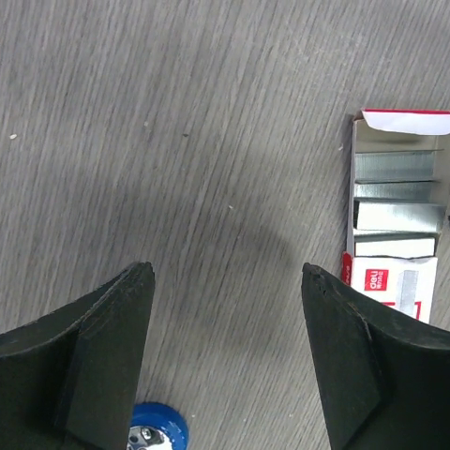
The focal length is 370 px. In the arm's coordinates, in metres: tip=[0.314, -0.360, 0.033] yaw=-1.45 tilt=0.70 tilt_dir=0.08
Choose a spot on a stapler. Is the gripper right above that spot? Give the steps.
Stapler: pixel (159, 434)
Spot straight below the gripper: (225, 261)
Gap right in the picture ≈ -0.031 m
Gap up in the picture ≈ -0.083 m
Picture right, in the arm's axes = (cos(yaw), sin(yaw)) = (cos(-1.45), sin(-1.45)) = (0.121, -0.993)
Picture up, in the arm's axes = (-sin(yaw), cos(yaw)) = (0.993, 0.121)
Move = gap right × picture right + gap up × picture up = -0.031 × (0.121, -0.993) + (-0.083) × (0.993, 0.121) = (-0.086, 0.021) m
Goal = tip + move = (0.314, -0.360) + (-0.086, 0.021) = (0.228, -0.339) m
Length of the move = √((-0.086)² + 0.021²) = 0.089 m
Lined up (within 0.02 m)? 0.089 ≥ 0.02, so no
